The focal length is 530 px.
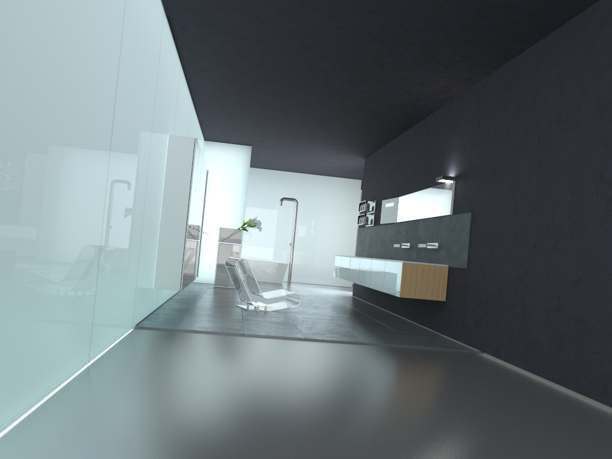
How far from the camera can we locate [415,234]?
9.79 metres

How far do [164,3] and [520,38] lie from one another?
4.16 m

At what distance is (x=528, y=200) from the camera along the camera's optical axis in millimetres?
6106

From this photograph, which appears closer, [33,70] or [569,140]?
[33,70]

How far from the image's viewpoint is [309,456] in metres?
2.85

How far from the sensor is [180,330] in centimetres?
646

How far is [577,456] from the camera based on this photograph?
10.7 ft

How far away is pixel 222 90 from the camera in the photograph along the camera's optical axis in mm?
9376

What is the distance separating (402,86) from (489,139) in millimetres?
1763

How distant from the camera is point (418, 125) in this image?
10285 millimetres

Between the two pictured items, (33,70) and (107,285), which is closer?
(33,70)

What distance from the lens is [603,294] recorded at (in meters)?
4.71

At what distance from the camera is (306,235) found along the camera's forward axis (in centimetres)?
1825

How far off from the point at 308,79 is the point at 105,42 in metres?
4.77

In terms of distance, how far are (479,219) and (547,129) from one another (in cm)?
174

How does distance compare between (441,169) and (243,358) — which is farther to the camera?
(441,169)

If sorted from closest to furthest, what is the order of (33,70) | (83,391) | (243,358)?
(33,70) → (83,391) → (243,358)

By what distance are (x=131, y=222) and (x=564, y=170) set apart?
4.54 meters

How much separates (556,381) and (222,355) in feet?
10.9

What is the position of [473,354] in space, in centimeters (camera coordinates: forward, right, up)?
(672, 212, -144)

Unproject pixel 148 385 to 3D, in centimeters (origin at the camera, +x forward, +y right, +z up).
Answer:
(395, -117, -107)

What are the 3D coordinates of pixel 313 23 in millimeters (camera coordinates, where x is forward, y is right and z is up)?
(6274, 88, 2582)

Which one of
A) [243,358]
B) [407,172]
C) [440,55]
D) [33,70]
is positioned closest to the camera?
[33,70]
